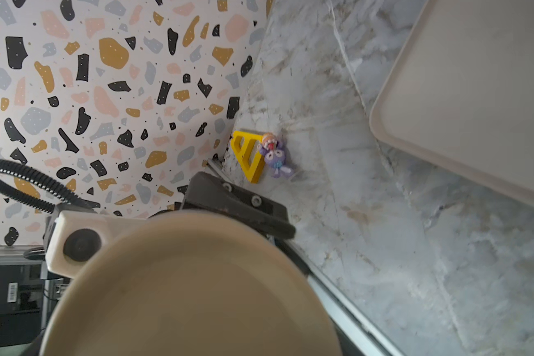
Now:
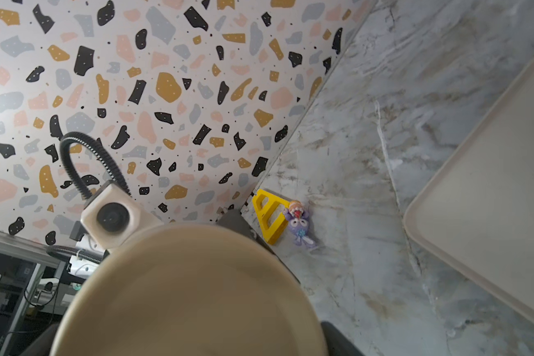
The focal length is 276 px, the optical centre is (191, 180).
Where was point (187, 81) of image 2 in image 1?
[132, 40]
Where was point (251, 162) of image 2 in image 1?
[223, 106]
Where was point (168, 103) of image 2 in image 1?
[118, 70]
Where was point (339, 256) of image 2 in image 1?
[317, 176]
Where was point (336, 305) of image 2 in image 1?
[322, 225]
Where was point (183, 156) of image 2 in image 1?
[152, 120]
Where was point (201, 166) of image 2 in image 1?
[173, 125]
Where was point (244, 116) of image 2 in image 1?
[202, 59]
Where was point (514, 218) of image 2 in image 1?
[476, 88]
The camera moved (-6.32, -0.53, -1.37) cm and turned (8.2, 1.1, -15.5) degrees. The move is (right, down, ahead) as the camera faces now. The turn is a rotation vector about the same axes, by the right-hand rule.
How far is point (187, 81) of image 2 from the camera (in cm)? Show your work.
Match in image 1: (132, 40)
Lens distortion: small, but non-square pixels can throw off triangulation
Depth ~ 64.6 cm
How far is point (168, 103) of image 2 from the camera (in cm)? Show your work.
Match in image 1: (118, 70)
Lens distortion: small, but non-square pixels can throw off triangulation
Depth ~ 65.5 cm
